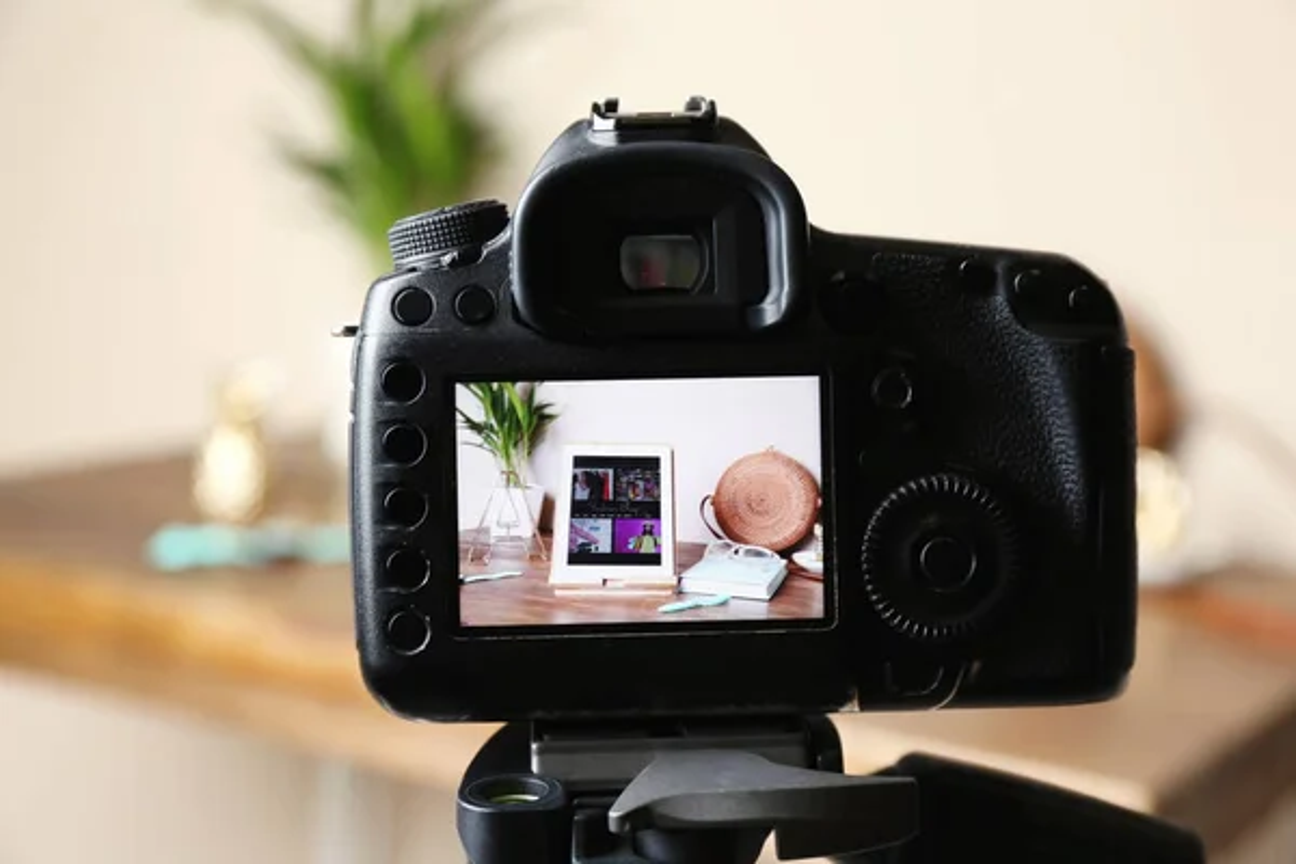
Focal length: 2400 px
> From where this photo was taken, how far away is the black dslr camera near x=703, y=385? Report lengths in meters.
0.451
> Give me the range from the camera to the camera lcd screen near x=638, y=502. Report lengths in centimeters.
45.5
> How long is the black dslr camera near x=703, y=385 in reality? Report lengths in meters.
0.147
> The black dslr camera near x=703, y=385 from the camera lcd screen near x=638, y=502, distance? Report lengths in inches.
1.0
